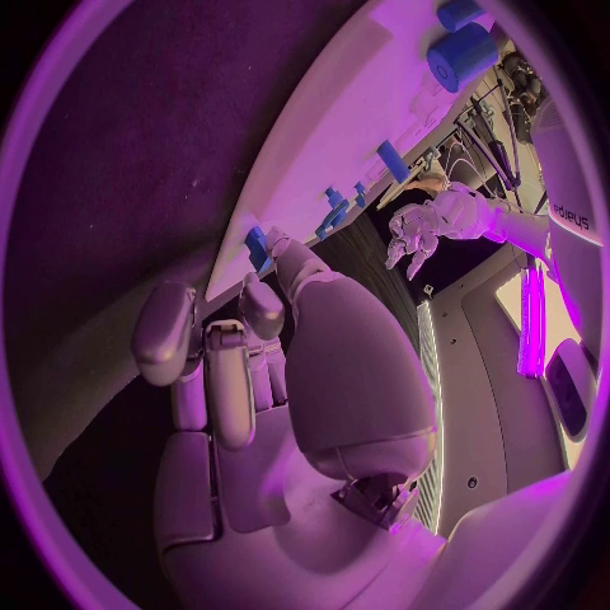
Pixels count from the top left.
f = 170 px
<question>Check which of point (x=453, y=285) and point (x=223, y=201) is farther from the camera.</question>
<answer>Point (x=453, y=285).</answer>
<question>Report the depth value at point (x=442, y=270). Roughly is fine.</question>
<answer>2223 millimetres.</answer>
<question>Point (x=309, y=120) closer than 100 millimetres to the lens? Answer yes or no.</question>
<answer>Yes.</answer>
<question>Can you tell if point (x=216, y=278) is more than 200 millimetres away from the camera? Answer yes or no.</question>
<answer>No.</answer>
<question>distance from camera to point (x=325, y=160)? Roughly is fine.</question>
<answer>94 millimetres.</answer>
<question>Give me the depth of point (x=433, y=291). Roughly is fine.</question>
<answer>2411 millimetres.</answer>
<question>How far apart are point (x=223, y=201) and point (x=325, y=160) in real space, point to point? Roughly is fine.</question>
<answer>67 millimetres.</answer>
